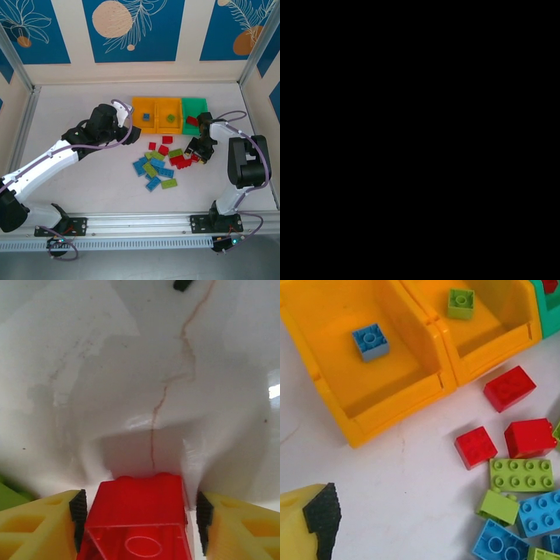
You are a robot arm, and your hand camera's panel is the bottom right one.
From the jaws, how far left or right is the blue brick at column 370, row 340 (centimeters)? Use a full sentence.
The lateral move that lines the hand up with the blue brick at column 370, row 340 is 9.4 centimetres left.
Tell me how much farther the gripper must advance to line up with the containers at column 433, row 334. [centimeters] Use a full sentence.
The containers at column 433, row 334 lie ahead of the gripper tips, along the gripper axis, by 23.2 centimetres.
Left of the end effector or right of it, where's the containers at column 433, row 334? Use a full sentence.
Relative to my fingers, the containers at column 433, row 334 are on my left.
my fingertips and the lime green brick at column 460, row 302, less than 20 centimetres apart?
nope
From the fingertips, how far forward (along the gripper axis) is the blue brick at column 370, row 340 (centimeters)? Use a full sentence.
The axial distance from the jaws to the blue brick at column 370, row 340 is 28.5 centimetres.
